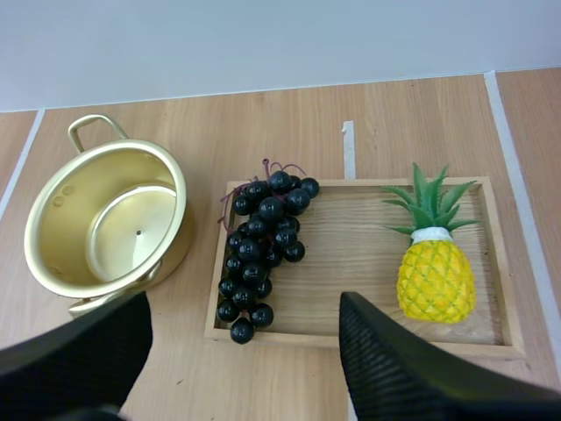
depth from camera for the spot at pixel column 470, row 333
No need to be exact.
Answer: I'd say 28 cm.
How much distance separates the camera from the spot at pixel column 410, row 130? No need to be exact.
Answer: Close to 38 cm.
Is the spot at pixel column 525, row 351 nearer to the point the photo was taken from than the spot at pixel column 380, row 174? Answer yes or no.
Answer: Yes
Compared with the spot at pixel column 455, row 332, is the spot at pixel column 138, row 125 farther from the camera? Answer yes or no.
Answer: Yes
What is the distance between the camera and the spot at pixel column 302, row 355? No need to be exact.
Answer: Approximately 31 cm.
